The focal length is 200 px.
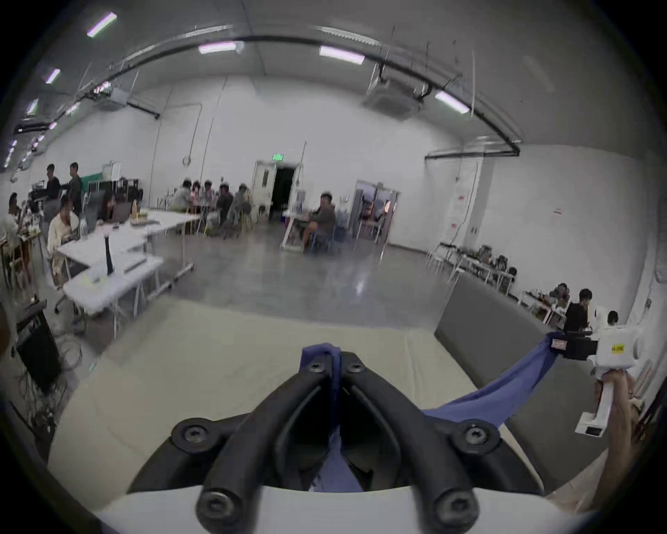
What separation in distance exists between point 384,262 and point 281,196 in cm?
404.2

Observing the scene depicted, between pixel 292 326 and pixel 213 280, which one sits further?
pixel 213 280

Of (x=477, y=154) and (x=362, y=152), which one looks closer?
(x=477, y=154)

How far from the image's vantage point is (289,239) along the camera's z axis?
444.1cm

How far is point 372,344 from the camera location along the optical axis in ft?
3.652

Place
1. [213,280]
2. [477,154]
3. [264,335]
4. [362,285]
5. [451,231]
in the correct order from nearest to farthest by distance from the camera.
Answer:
[264,335] → [213,280] → [362,285] → [477,154] → [451,231]

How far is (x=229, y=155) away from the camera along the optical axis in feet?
17.399

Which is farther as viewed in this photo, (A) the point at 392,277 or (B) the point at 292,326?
(A) the point at 392,277

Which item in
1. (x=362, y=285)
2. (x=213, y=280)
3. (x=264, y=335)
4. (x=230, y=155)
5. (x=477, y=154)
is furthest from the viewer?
(x=230, y=155)

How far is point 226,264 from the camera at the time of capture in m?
2.791

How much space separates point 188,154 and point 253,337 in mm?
7481

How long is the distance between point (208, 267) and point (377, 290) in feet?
8.838

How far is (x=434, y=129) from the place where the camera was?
227.70 inches

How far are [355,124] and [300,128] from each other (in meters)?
1.861

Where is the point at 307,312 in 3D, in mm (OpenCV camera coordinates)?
(-294, 504, 2206)

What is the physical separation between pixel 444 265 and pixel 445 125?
5.422 metres

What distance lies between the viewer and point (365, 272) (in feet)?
13.063

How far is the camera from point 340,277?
3437 mm

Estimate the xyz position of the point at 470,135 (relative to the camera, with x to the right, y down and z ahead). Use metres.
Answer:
(5.205, -5.014, 5.211)

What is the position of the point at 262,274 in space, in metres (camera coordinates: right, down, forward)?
(-1.052, 0.100, 2.814)

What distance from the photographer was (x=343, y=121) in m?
5.461

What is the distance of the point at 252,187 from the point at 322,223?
142.27 inches

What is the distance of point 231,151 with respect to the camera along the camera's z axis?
526.2cm
